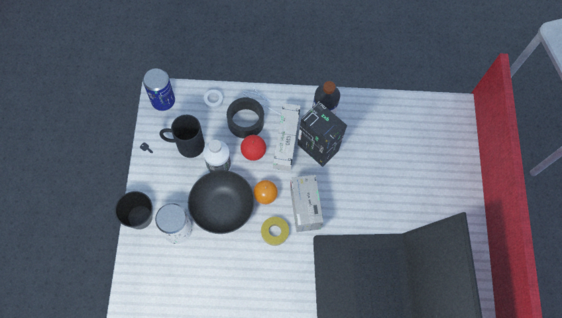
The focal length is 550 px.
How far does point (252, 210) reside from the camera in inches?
53.54

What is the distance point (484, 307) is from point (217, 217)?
690 mm

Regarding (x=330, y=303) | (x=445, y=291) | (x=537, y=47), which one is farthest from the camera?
(x=537, y=47)

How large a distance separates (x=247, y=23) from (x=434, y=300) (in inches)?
62.69

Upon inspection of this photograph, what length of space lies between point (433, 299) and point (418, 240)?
0.143 m

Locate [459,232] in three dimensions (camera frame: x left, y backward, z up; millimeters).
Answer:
(-394, -1221, -162)

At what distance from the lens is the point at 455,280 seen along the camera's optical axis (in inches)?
47.65

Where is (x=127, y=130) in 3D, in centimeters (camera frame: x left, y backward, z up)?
(62.3, -224.6, 11.4)

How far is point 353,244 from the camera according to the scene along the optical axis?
4.512 feet

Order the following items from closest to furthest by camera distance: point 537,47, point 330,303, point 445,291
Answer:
point 445,291 < point 330,303 < point 537,47

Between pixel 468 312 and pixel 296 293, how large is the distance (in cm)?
39.8

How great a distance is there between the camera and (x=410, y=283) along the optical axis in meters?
1.335

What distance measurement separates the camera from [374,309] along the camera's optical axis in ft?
4.323

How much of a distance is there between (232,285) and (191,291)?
0.326 ft

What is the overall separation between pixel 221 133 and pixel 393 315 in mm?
638

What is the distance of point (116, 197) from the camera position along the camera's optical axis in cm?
214.2

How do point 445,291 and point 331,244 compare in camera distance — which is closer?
point 445,291

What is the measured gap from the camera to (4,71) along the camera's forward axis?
2.330m

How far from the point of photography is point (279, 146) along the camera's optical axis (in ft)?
4.712

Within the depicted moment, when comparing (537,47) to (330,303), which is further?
(537,47)

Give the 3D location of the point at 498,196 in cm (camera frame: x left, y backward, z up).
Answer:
(-53.1, -135.4, -9.2)

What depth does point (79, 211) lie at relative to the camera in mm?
2117

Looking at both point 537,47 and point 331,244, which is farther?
point 537,47
